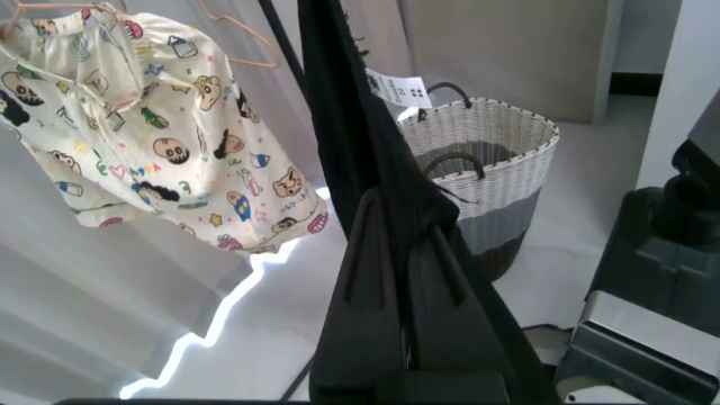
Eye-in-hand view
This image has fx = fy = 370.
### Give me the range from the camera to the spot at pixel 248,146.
524 mm.

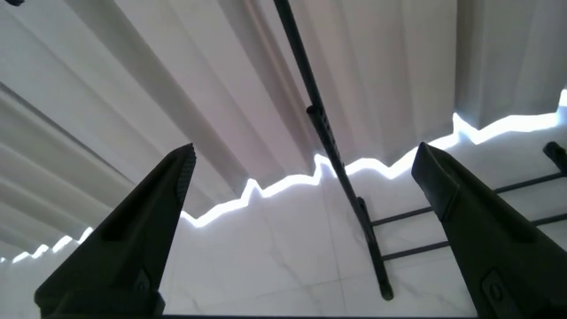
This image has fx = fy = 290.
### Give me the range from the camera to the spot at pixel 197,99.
1062 mm.

